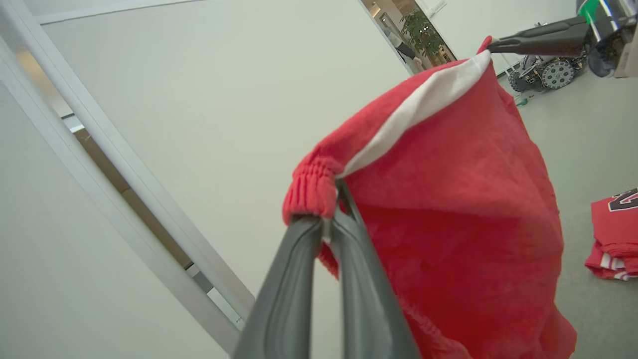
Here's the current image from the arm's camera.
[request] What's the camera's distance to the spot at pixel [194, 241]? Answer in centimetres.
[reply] 39.6 cm.
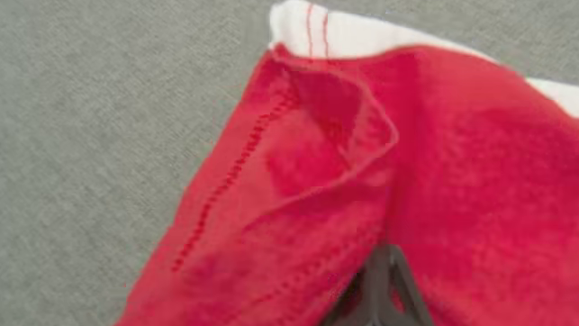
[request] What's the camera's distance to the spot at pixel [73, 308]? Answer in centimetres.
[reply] 14.3 cm.
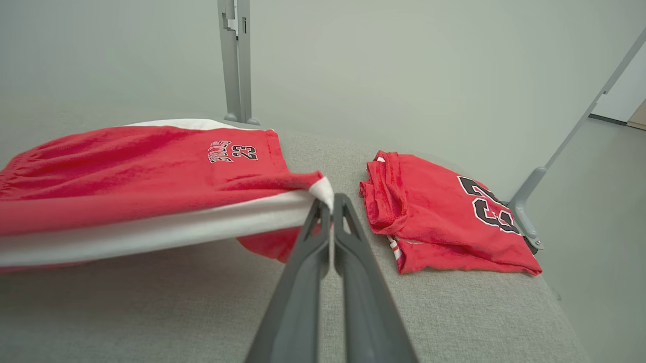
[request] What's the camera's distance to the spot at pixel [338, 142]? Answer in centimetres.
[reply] 46.4 cm.
